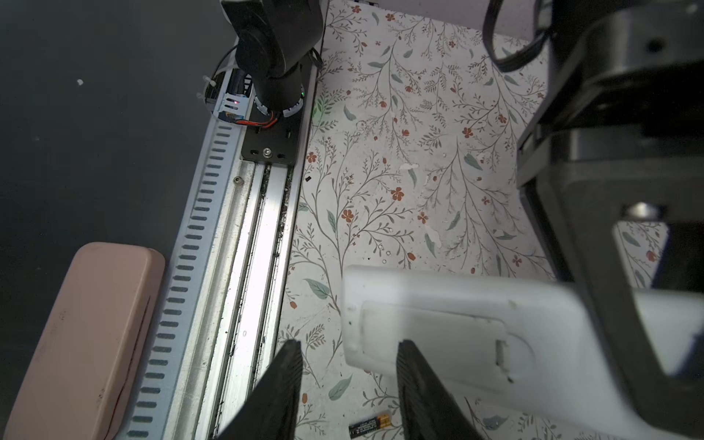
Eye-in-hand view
1. Tell me how far into the scene the battery cover at (438, 334) sits, measured from the camera. No need to be exact.
10 cm
2. What distance is the pink case at (83, 334) from the camera at? No need to be exact.
22 cm
3. How much is the distance from the battery cover at (438, 334) to the metal rail at (259, 228)? No need to be exact.
25 cm
4. what's the gap in depth from the spot at (462, 361) to the metal rail at (259, 228)
No need to be exact.
20 cm
5. At what distance from the camera does the spot at (151, 81) appear? No need to be exact.
34 cm
6. In this picture, how far from the camera is the spot at (498, 347)? No need to be exact.
10 cm
7. How far does the camera sit from the spot at (285, 82)? No need to be exact.
30 cm
